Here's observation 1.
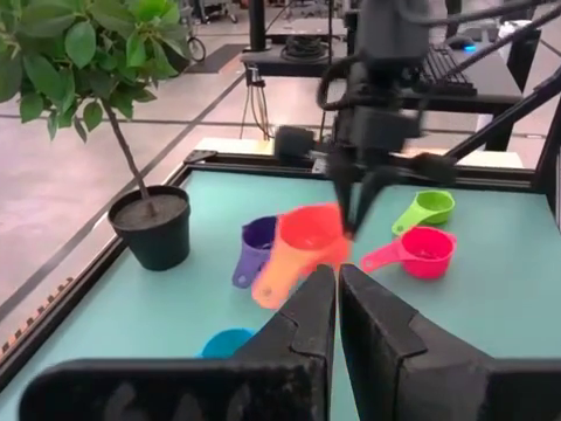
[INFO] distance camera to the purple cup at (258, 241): 602 millimetres
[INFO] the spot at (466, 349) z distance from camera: 60 millimetres
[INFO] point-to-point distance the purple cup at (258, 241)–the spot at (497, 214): 427 millimetres
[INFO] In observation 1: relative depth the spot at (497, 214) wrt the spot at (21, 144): -2618 millimetres
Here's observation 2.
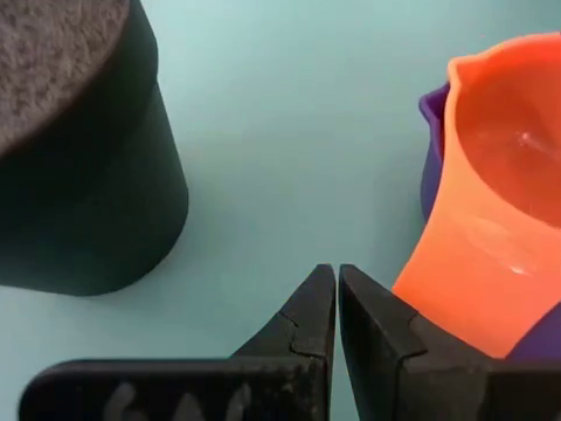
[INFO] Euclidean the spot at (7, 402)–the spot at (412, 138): 204 millimetres
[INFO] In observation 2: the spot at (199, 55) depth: 232 millimetres
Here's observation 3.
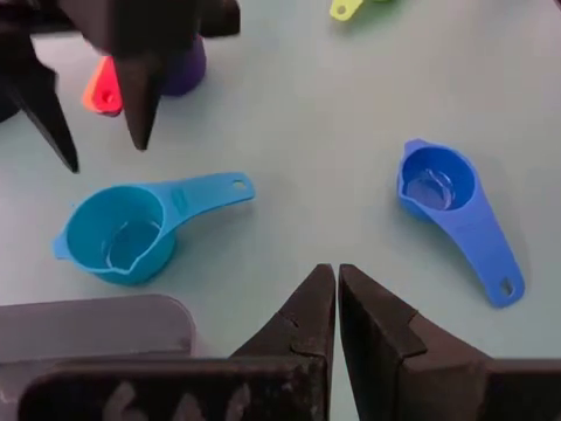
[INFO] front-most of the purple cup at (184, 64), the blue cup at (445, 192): The blue cup
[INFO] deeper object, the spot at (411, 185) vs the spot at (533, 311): The spot at (411, 185)
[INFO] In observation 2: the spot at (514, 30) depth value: 207 millimetres
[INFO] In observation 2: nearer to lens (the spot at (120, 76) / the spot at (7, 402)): The spot at (120, 76)
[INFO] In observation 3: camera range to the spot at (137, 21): 153 millimetres
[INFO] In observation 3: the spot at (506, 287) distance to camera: 259 millimetres
